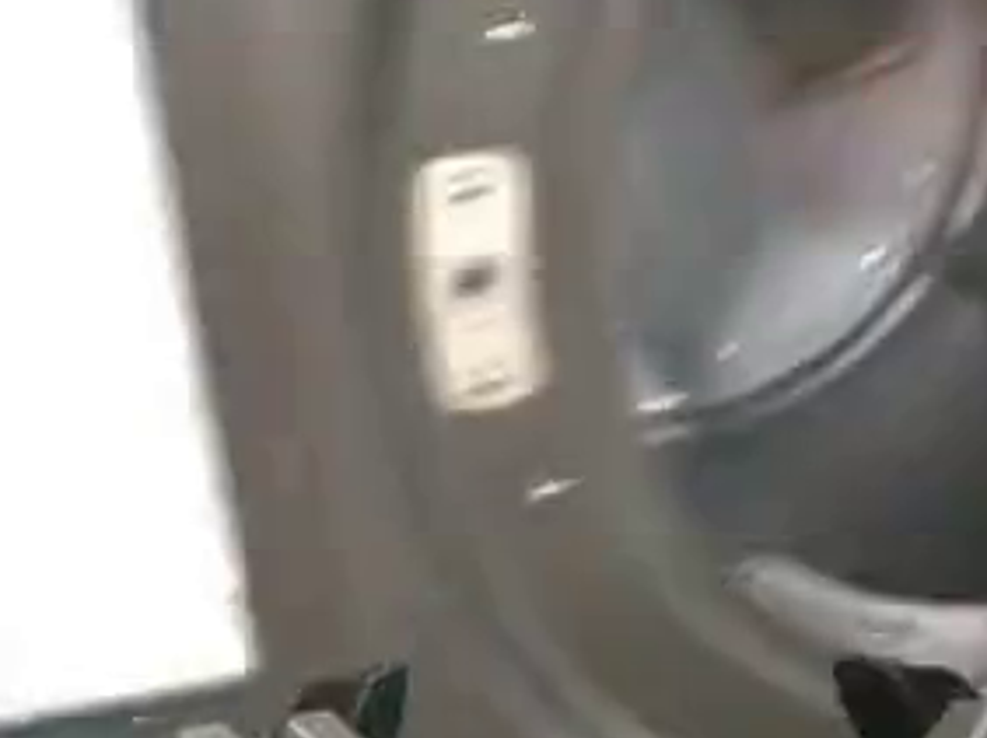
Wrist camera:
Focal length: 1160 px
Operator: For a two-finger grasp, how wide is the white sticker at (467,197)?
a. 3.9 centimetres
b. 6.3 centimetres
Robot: a
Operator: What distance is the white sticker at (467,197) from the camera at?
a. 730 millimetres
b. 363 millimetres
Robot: b
